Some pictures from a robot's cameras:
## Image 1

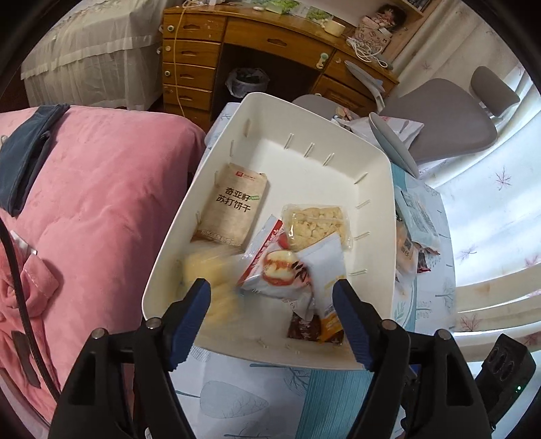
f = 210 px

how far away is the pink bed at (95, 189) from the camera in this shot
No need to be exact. 13 inches
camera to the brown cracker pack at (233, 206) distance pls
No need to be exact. 10 inches
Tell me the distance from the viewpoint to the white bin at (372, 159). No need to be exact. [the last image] 12 inches
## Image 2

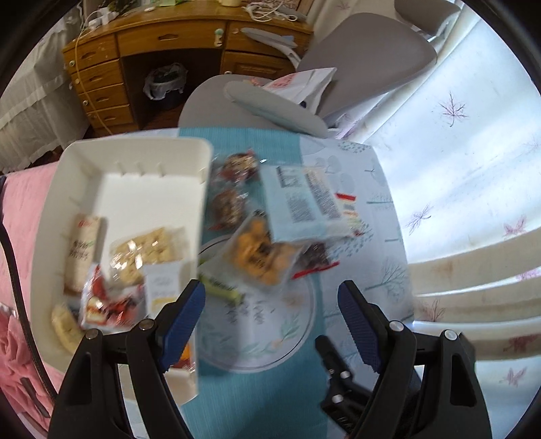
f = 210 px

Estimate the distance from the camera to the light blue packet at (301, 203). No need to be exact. 12 inches
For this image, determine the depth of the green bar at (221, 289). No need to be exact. 10 inches
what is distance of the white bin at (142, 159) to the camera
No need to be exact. 10 inches
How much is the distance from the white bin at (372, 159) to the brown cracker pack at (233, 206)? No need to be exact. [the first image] 9 inches
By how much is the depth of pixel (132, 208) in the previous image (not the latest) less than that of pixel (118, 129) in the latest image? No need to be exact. 21 inches
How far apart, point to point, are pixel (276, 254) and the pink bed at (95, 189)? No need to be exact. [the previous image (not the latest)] 17 inches
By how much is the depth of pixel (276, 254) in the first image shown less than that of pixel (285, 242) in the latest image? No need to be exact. 2 inches
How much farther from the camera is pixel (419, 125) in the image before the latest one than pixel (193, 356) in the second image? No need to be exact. 13 inches
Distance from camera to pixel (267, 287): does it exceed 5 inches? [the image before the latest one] Yes
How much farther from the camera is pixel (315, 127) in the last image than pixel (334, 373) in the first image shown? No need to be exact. 6 inches
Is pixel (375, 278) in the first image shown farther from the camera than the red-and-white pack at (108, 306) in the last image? Yes
